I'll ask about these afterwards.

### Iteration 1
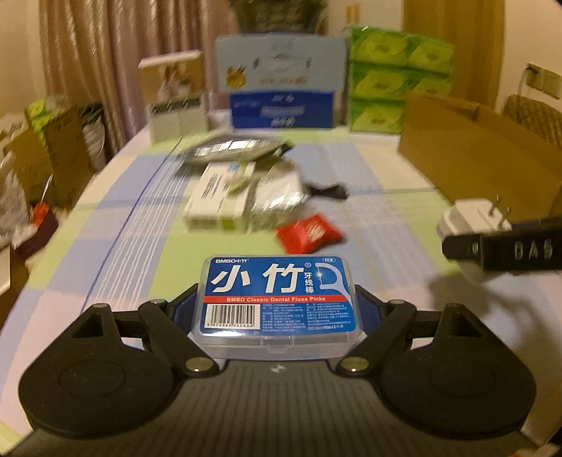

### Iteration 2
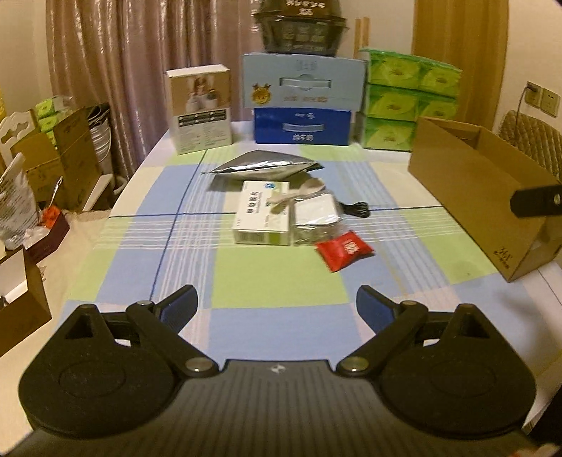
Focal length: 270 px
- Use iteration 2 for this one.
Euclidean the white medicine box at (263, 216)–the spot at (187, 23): 1.391 metres
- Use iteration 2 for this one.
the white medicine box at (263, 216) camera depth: 0.353 metres
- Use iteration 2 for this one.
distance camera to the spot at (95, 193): 1.058 metres
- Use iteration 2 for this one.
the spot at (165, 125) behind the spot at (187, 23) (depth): 0.380 metres
